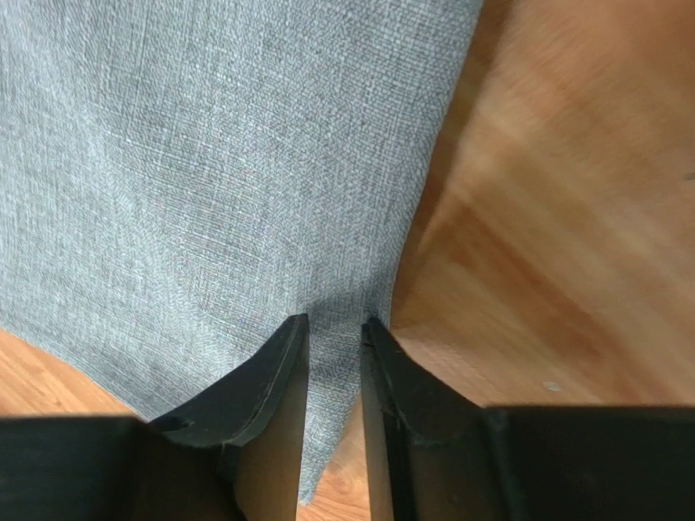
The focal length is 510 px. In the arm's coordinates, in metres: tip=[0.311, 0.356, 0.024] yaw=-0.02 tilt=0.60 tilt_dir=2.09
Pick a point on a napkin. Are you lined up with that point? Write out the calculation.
Napkin: pixel (133, 166)
Going straight down, the gripper lands at: (335, 323)
Offset right in the image ≈ -0.065 m
Offset up in the image ≈ 0.045 m
Image right, in the arm's axes = (cos(yaw), sin(yaw)) = (cos(-0.02), sin(-0.02)) = (1.000, -0.020)
Image up, in the arm's axes = (-sin(yaw), cos(yaw)) = (0.020, 1.000)
Move = offset right × image right + offset up × image up = -0.065 × (1.000, -0.020) + 0.045 × (0.020, 1.000) = (-0.064, 0.046) m
New position = tip + move = (0.311, 0.356) + (-0.064, 0.046) = (0.247, 0.402) m
Distance to move = √((-0.064)² + 0.046²) = 0.079 m
Lined up (within 0.02 m)? 0.079 ≥ 0.02, so no
